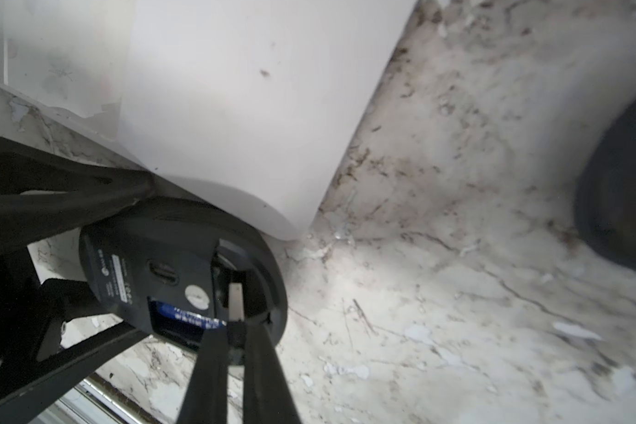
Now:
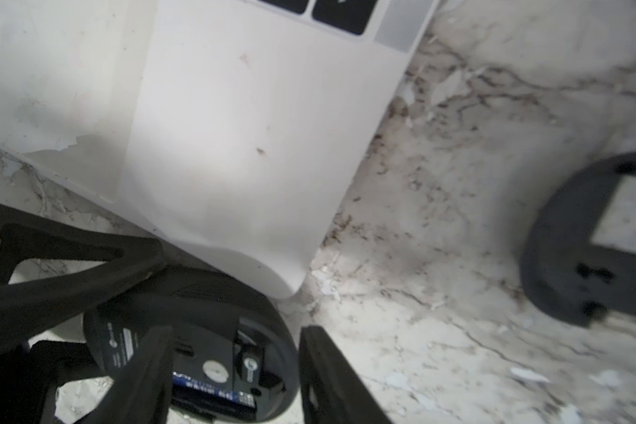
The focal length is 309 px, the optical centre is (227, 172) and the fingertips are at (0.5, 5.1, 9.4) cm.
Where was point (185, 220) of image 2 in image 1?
[185, 154]
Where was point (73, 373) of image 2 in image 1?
[78, 308]
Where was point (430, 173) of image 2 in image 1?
[466, 92]
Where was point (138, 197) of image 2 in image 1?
[137, 133]
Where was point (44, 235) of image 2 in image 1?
[39, 164]
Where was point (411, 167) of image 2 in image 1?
[443, 87]
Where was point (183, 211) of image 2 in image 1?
[182, 145]
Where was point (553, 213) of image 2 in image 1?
[623, 132]
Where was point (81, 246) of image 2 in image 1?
[74, 176]
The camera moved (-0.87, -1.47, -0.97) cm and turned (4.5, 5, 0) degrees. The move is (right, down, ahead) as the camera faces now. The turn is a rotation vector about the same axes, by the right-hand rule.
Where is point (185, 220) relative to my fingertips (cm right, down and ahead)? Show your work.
In image 1: (185, 154)
Lens distortion: small, but non-square pixels can throw off triangulation
Depth by eye ≈ 13.0 cm
Right of the camera = (x − centre x) × depth ÷ focal length = (185 − 227) × 13.0 ÷ 309 = -1.8 cm
Down from the camera = (y − centre y) × depth ÷ focal length = (220 − 172) × 13.0 ÷ 309 = 2.0 cm
From the fingertips = (right, down, depth) − fingertips = (-1.8, 2.0, 13.0) − (0.5, 5.1, 9.4) = (-2.3, -3.1, 3.6) cm
Between the fingers? no
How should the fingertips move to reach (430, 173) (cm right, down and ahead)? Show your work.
In image 1: (466, 92)
Lens distortion: small, but non-square pixels can throw off triangulation
Depth by eye ≈ 10.6 cm
Right of the camera = (x − centre x) × depth ÷ focal length = (430 − 227) × 10.6 ÷ 309 = 7.0 cm
Down from the camera = (y − centre y) × depth ÷ focal length = (173 − 172) × 10.6 ÷ 309 = 0.0 cm
From the fingertips = (right, down, depth) − fingertips = (7.0, 0.0, 10.6) − (0.5, 5.1, 9.4) = (6.5, -5.1, 1.2) cm
Between the fingers? no
